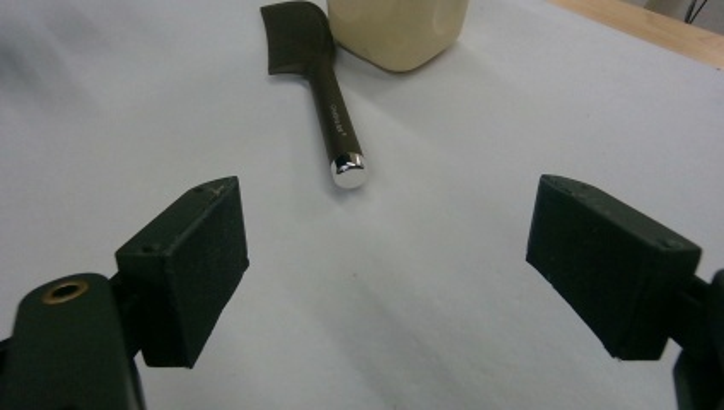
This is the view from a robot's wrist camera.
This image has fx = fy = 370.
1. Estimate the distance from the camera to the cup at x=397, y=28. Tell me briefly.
Around 23.3 centimetres.
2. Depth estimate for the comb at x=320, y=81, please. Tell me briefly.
About 23.9 centimetres.
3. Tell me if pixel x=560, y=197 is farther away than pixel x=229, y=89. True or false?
false
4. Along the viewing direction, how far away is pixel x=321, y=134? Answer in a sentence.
That's 21.6 centimetres.
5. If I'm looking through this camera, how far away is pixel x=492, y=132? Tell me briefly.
Close to 23.3 centimetres.
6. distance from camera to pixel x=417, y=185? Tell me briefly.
Around 20.8 centimetres.
